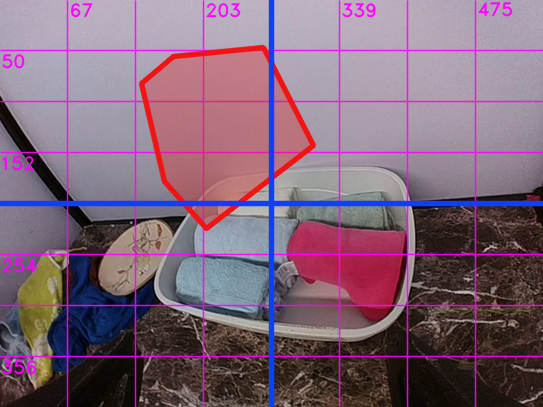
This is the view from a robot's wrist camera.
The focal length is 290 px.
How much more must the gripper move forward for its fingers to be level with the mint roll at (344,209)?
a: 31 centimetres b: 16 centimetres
a

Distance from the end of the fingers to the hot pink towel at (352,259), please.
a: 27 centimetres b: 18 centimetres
a

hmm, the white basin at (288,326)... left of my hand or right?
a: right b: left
a

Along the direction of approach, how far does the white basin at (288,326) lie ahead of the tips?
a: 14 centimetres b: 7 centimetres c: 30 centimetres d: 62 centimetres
a

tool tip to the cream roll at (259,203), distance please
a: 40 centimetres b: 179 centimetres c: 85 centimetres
a

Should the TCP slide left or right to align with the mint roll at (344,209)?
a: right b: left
a

